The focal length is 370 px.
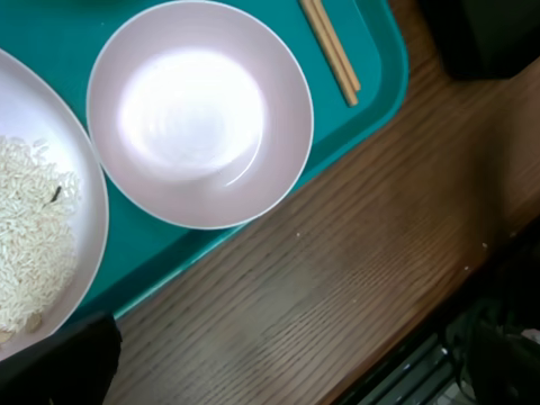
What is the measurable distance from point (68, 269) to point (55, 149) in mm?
70

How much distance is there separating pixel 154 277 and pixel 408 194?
0.213 m

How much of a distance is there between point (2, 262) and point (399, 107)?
0.897 ft

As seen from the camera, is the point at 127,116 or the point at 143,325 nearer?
the point at 127,116

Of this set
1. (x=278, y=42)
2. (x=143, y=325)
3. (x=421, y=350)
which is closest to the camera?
(x=278, y=42)

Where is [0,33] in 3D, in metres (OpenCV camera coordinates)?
(-0.144, -0.091, 0.205)

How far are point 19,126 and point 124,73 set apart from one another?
0.063 m

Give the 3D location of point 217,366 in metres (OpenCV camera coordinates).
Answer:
(-0.037, 0.118, 0.266)

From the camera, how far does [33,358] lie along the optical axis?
0.230ft

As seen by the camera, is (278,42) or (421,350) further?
(421,350)

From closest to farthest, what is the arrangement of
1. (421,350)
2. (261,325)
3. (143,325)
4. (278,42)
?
1. (278,42)
2. (143,325)
3. (261,325)
4. (421,350)

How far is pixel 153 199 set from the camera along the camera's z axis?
209 mm

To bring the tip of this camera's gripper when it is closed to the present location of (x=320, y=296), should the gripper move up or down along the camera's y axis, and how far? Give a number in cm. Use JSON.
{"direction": "down", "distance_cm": 4.1}

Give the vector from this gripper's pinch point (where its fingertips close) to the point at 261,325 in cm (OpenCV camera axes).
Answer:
(-1.2, 5.8, 17.9)

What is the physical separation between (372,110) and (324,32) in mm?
68

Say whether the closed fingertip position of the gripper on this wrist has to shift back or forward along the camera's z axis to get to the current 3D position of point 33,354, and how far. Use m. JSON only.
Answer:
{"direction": "back", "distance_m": 0.024}

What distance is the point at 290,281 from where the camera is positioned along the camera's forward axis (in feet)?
0.914

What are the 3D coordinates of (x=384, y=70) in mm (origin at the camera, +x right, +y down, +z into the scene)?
(90, -104, 282)

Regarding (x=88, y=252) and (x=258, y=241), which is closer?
(x=88, y=252)

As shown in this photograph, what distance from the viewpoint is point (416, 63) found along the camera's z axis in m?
0.297

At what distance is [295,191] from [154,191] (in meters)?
0.101

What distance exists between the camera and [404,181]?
305 mm

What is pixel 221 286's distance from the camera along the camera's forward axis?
26.1 cm

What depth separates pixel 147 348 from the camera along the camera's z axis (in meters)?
0.248

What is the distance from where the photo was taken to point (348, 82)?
0.880ft

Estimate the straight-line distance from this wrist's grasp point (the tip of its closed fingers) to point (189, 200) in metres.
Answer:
0.150

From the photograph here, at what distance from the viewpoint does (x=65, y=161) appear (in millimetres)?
216
